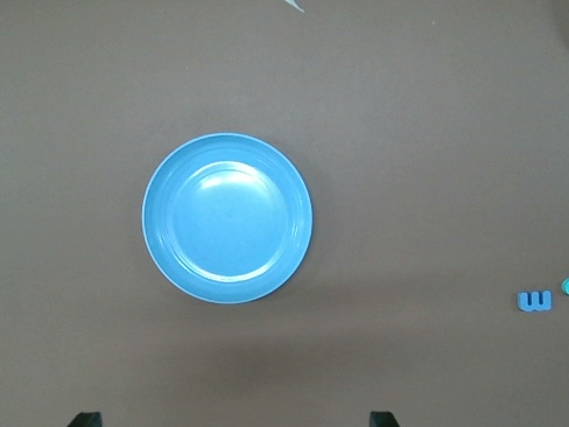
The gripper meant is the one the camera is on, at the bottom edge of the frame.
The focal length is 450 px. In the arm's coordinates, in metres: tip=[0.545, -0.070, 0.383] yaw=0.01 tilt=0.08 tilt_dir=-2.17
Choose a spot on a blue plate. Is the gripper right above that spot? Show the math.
Blue plate: pixel (227, 205)
Going straight down, the gripper lands at: (272, 253)
Gap right in the picture ≈ -0.052 m
Gap up in the picture ≈ 0.058 m
Picture right, in the arm's axes = (cos(yaw), sin(yaw)) = (cos(0.01), sin(0.01)) = (1.000, 0.010)
Picture up, in the arm's axes = (-sin(yaw), cos(yaw)) = (-0.010, 1.000)
Move = gap right · picture right + gap up · picture up = -0.052 · (1.000, 0.010) + 0.058 · (-0.010, 1.000) = (-0.053, 0.057) m
Goal = tip + move = (0.545, -0.070) + (-0.053, 0.057) = (0.492, -0.013) m
Distance to move = √((-0.053)² + 0.057²) = 0.078 m
Lined up (within 0.02 m)? 0.078 ≥ 0.02, so no
